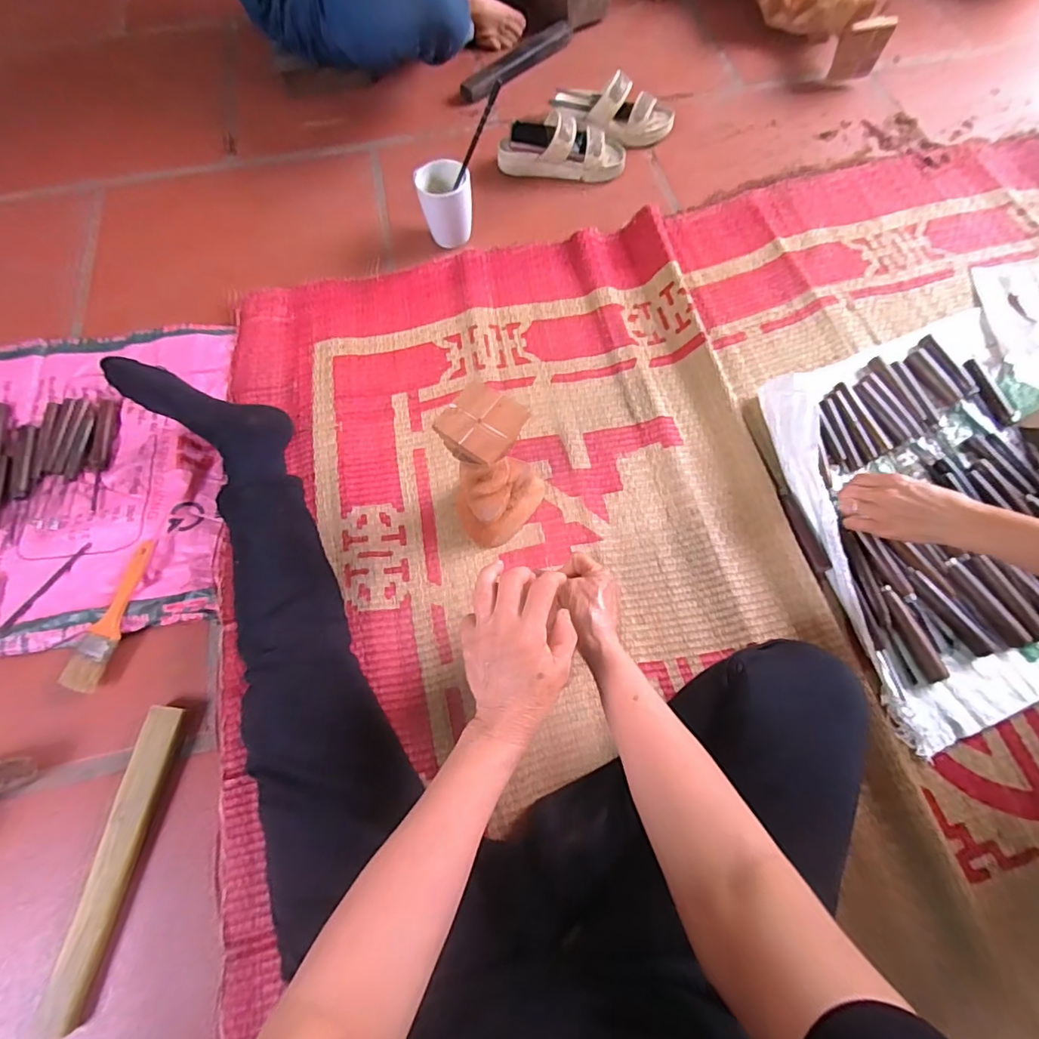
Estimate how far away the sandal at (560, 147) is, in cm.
89.9
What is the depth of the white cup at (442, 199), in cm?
83.0
